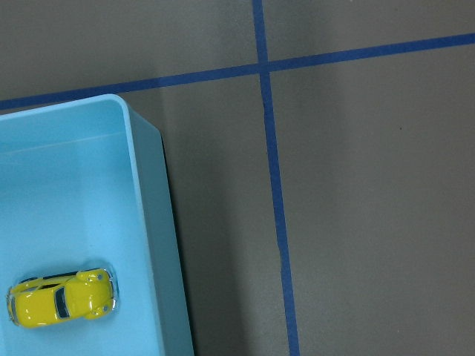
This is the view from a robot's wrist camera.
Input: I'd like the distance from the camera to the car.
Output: 330 mm
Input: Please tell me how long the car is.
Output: 105 mm
